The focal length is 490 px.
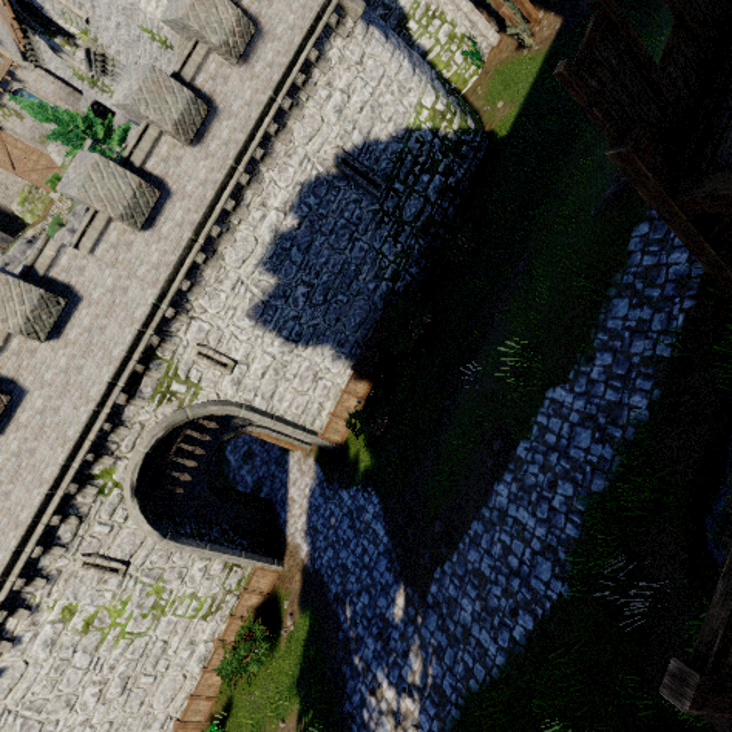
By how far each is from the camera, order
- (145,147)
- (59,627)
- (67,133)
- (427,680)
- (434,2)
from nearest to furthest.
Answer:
(427,680) → (145,147) → (59,627) → (434,2) → (67,133)

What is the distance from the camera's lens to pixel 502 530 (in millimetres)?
11314

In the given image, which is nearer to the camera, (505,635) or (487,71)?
(505,635)

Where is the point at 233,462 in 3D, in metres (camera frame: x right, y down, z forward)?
(-6.92, 5.08, 27.53)

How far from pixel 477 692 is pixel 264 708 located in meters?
9.34

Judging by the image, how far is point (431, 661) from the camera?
1225 cm

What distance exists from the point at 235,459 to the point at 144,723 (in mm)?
11574

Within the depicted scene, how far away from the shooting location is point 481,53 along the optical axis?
954 inches

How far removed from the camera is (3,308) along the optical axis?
45.6ft

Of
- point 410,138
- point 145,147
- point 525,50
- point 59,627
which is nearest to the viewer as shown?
point 145,147

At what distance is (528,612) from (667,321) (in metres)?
6.47

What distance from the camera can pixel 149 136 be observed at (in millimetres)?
14968

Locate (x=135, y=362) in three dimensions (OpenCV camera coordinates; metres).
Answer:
(-7.04, -0.17, 16.01)

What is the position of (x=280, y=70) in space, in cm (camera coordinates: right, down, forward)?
(-277, -978, 1613)

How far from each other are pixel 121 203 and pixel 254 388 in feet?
23.6

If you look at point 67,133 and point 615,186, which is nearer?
point 615,186

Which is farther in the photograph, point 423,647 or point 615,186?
point 423,647

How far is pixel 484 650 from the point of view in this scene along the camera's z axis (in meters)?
11.0

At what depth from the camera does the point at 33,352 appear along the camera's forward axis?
14.8 meters

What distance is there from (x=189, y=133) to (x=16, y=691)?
17.9 m

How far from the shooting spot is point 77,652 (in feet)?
57.0

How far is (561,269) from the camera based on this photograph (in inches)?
479

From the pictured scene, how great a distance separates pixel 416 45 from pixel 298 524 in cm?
2286
